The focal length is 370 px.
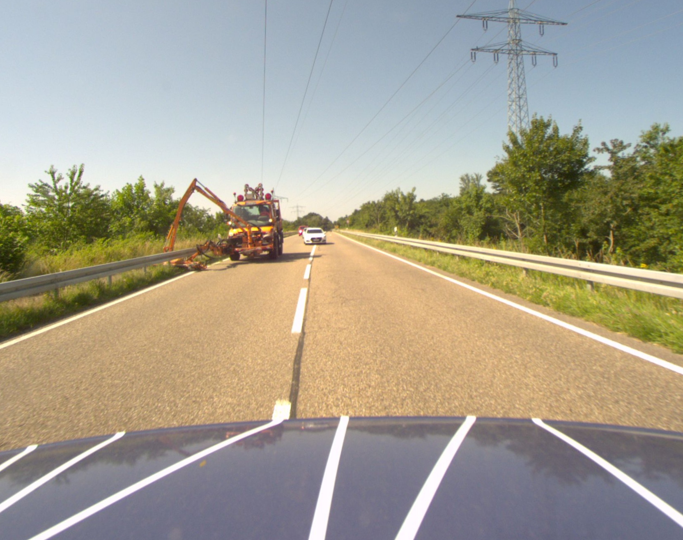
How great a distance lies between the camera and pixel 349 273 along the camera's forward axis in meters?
12.7

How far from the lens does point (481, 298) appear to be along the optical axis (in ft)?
25.9

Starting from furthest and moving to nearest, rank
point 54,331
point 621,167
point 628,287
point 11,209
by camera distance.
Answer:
point 11,209
point 621,167
point 54,331
point 628,287

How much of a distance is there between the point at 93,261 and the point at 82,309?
896 centimetres

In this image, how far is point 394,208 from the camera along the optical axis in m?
47.2

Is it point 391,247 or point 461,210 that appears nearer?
point 391,247

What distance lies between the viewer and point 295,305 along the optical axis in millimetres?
8028

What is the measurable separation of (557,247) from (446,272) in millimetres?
16339

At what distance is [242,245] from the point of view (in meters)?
16.4

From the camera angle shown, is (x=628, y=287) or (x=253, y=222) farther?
(x=253, y=222)

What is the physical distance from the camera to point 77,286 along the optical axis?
8.23m

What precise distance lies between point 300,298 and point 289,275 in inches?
170

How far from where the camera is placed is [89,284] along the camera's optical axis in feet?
28.5

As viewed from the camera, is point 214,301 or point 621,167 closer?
point 214,301

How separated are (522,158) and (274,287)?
17086 mm

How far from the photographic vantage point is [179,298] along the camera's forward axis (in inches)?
362

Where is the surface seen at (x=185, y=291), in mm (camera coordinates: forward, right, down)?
(10348, -4240, 534)

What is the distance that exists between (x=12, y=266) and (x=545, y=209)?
22586 mm

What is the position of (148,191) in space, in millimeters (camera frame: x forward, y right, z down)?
(30721, -15997, -6561)

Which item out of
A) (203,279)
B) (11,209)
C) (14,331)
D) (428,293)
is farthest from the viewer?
(11,209)

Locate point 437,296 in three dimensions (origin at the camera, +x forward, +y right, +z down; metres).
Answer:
(8.40, 2.15, 0.55)

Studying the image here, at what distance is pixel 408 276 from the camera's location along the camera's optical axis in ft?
37.9

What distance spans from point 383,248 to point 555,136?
38.4 ft
